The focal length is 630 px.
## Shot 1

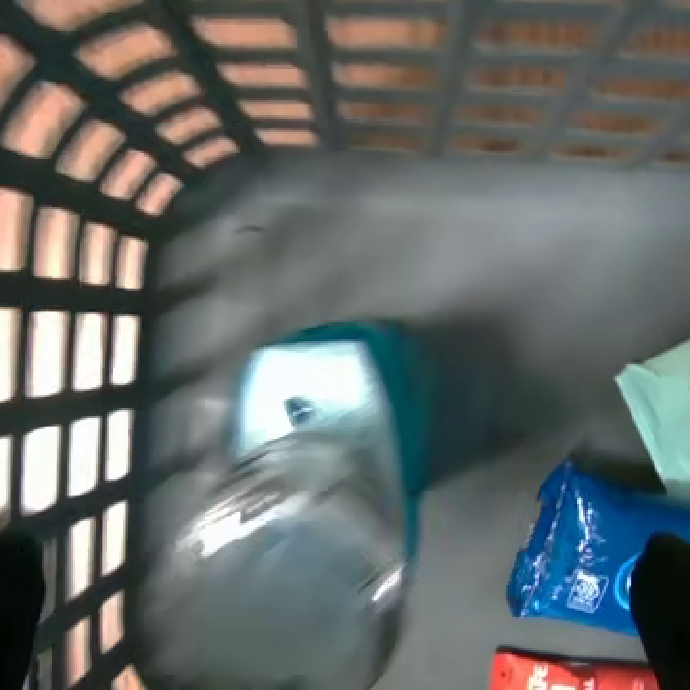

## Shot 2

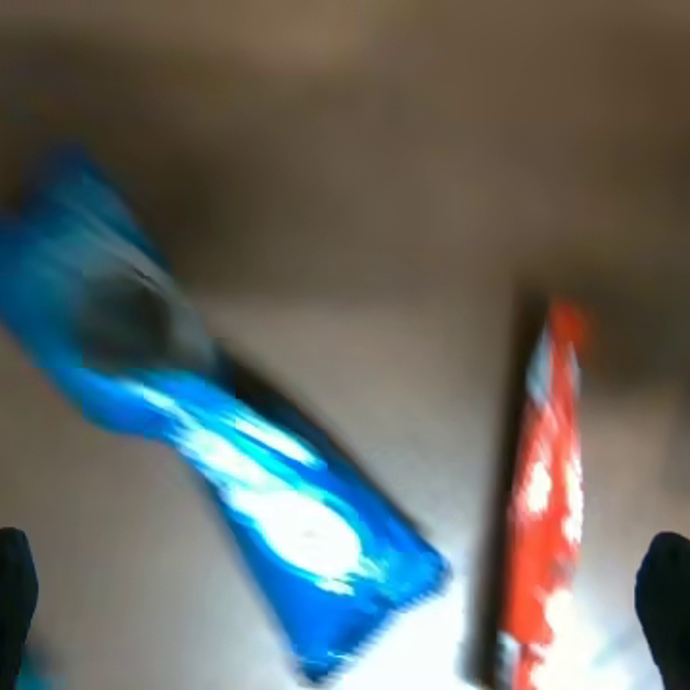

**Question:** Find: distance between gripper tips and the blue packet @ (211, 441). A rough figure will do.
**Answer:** 4 in

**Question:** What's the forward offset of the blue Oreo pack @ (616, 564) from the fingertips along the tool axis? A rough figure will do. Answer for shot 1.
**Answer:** 3 in

